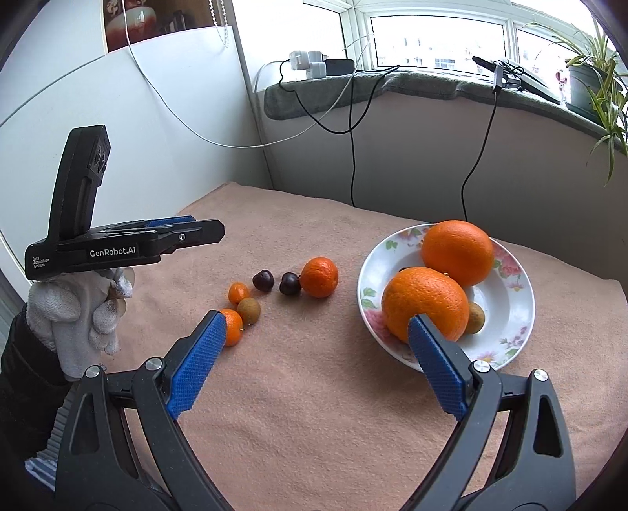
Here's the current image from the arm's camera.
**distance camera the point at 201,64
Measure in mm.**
362

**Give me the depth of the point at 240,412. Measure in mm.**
164

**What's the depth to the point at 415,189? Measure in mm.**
428

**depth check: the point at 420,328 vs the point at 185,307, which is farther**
point at 185,307

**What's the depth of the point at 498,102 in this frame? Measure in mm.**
241

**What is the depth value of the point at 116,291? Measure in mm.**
154

